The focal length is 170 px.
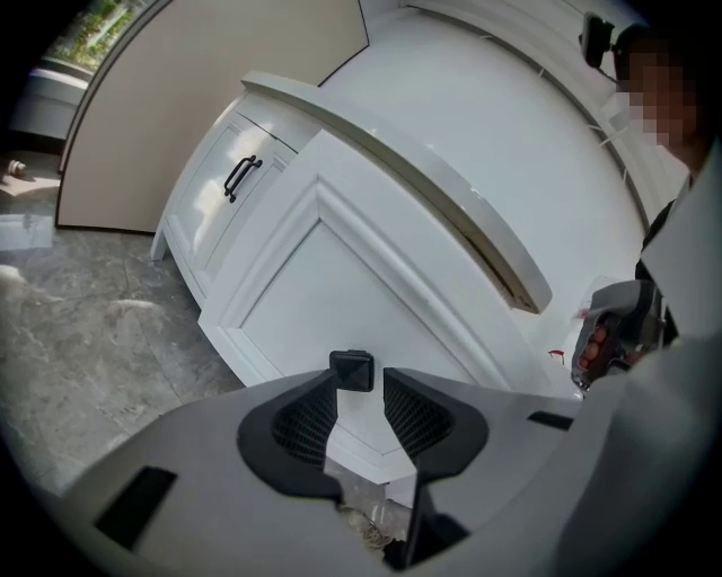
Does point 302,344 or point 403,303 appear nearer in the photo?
point 403,303

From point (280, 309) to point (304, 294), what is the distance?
0.069 metres

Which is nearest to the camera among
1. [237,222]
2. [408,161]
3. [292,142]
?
[408,161]

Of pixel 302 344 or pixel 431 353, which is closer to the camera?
pixel 431 353

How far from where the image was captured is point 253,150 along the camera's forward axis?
1.015 ft

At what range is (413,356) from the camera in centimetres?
30.9

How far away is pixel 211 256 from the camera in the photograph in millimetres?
360

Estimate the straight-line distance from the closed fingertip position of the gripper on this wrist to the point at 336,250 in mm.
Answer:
244

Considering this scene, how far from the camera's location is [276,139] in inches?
11.72

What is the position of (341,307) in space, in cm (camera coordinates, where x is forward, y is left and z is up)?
(32.4, 4.1, -3.8)

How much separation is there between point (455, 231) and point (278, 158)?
0.404 meters

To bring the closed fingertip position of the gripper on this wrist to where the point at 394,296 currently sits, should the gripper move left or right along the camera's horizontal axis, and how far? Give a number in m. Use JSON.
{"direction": "right", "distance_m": 0.050}

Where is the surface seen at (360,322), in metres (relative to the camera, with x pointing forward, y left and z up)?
(0.320, 0.004, -0.068)

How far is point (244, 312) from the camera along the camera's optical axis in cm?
35.2

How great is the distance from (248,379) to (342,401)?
0.777ft

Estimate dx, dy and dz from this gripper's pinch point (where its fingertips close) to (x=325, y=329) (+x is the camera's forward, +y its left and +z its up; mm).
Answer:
(223, 83, -32)

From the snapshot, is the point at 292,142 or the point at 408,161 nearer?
the point at 408,161

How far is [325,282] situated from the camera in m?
0.323

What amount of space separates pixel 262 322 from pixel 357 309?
0.752ft

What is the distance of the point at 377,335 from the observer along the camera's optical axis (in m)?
0.317

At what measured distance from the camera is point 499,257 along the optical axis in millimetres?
228

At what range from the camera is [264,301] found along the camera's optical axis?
1.143ft

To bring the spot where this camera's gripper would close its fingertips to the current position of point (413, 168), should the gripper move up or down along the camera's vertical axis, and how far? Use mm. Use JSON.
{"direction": "up", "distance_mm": 245}

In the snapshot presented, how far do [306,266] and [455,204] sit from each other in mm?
287

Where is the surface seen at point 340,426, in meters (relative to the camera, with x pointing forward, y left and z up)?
(0.356, 0.056, -0.353)

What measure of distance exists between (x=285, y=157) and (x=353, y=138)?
16.0cm

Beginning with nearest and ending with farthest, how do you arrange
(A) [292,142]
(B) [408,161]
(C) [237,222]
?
(B) [408,161] → (A) [292,142] → (C) [237,222]
